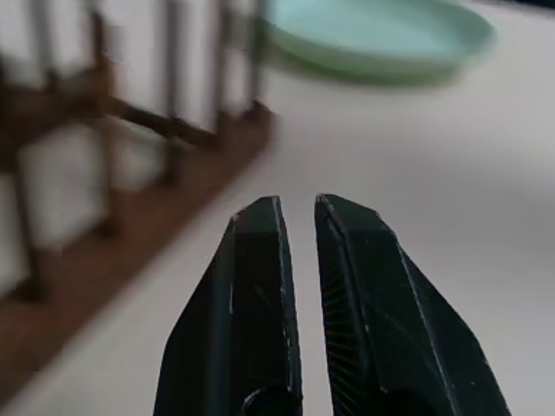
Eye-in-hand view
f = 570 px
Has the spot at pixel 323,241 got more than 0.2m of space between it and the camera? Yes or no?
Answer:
No
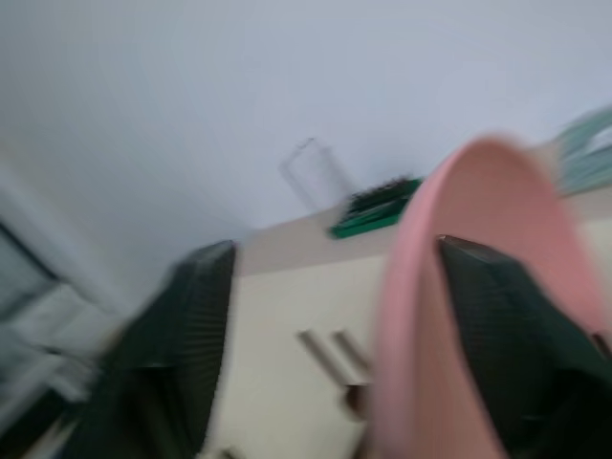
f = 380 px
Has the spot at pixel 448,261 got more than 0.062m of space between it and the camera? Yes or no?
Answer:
Yes
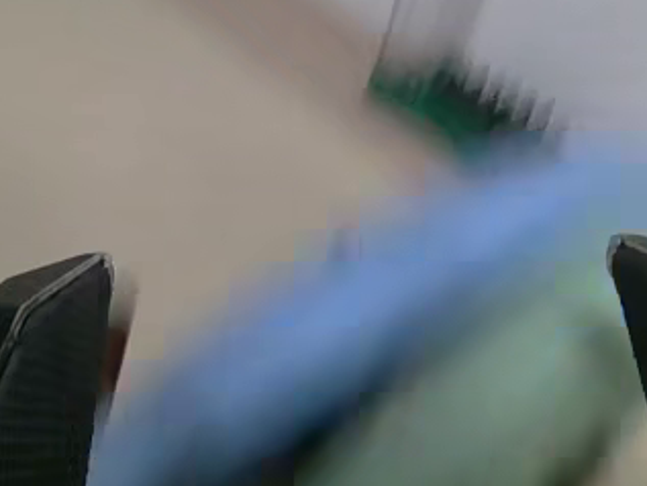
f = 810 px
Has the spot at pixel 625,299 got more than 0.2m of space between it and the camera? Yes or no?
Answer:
No
